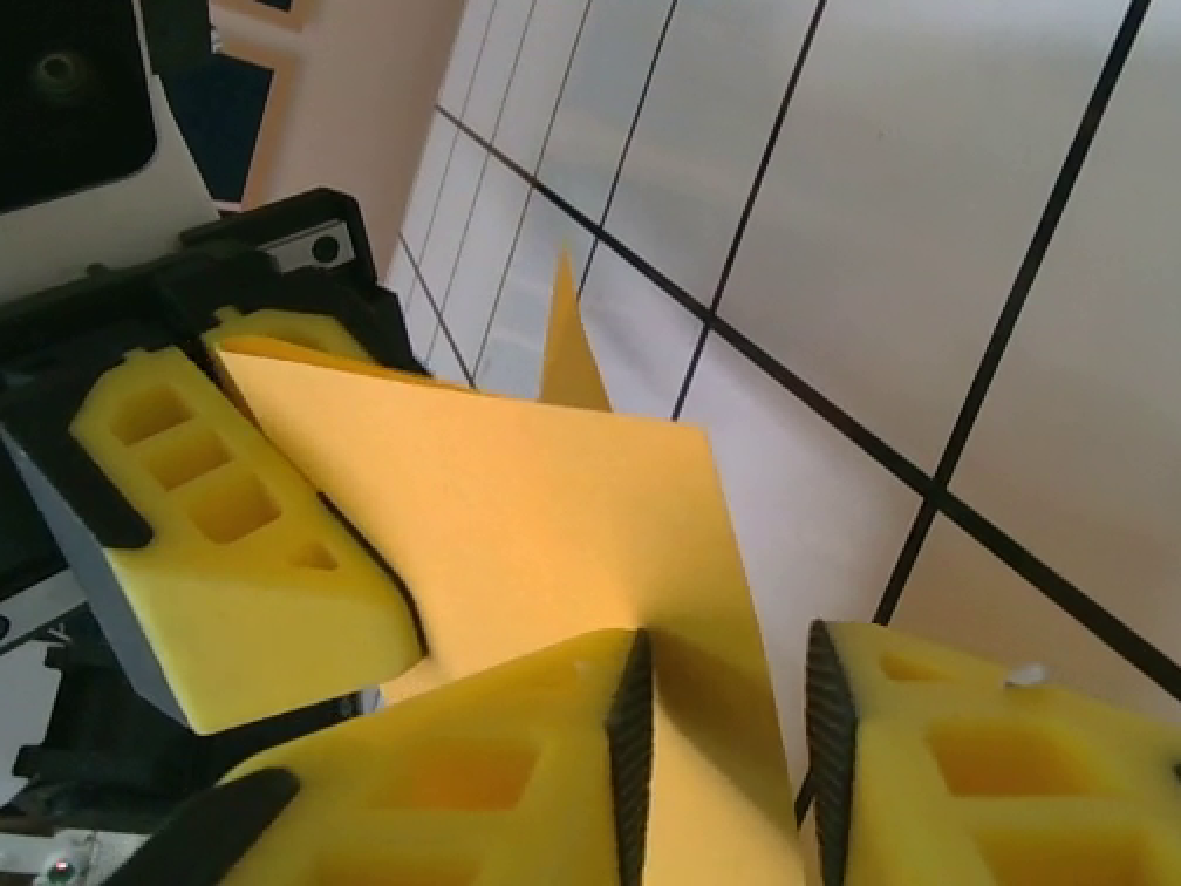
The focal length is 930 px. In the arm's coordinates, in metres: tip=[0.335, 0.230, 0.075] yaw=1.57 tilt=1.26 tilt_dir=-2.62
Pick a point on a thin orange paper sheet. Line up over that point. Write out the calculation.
Thin orange paper sheet: at (537, 523)
Going straight down, the gripper lands at: (732, 675)
Offset right in the picture ≈ -0.009 m
Offset up in the picture ≈ 0.015 m
Picture right, in the arm's axes = (cos(yaw), sin(yaw)) = (cos(1.57), sin(1.57)) = (0.001, 1.000)
Picture up, in the arm's axes = (-sin(yaw), cos(yaw)) = (-1.000, 0.001)
Move = offset right · picture right + offset up · picture up = -0.009 · (0.001, 1.000) + 0.015 · (-1.000, 0.001) = (-0.015, -0.009) m
Goal = tip + move = (0.335, 0.230) + (-0.015, -0.009) = (0.320, 0.221) m
Distance to move = √((-0.015)² + (-0.009)²) = 0.017 m
Lined up before the move (within 0.02 m)? 0.017 < 0.02, so yes
